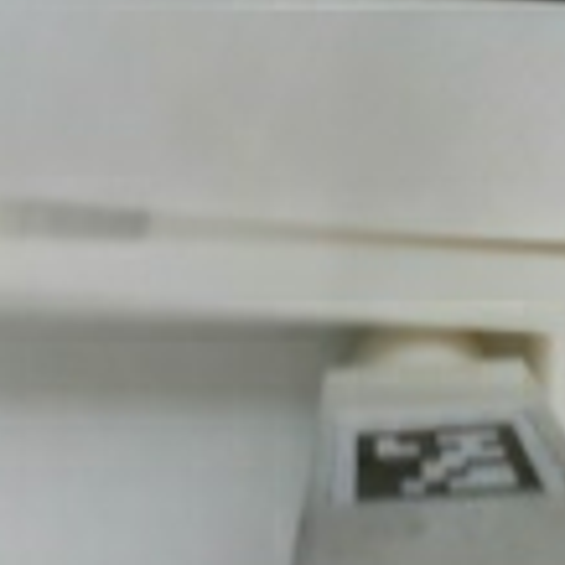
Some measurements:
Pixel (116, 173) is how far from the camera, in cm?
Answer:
12.7 cm
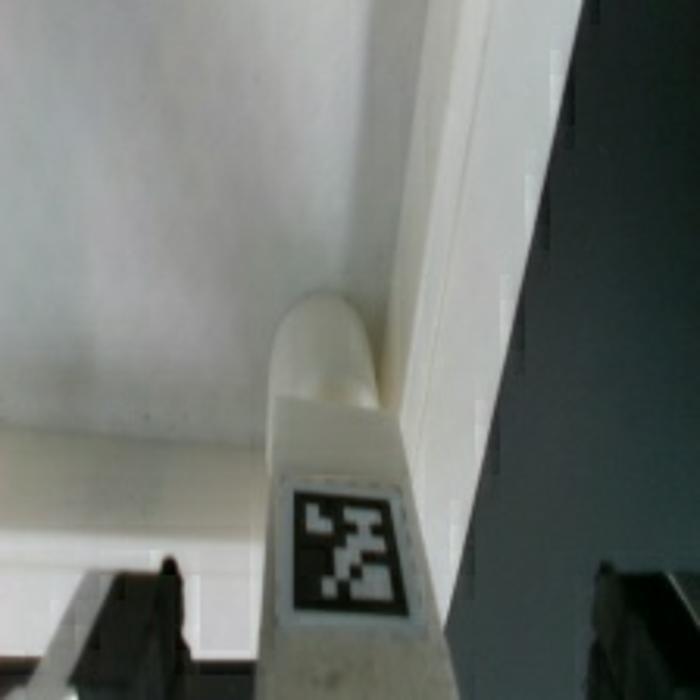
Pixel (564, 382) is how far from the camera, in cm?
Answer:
19.6 cm
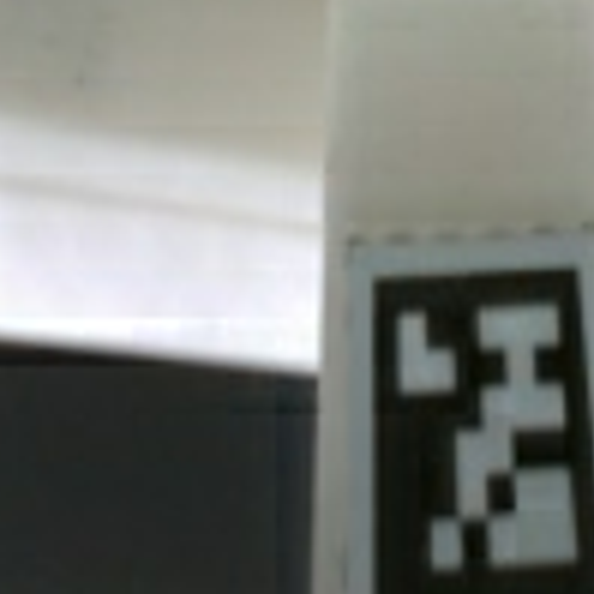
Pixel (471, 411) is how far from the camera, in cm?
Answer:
7.6 cm
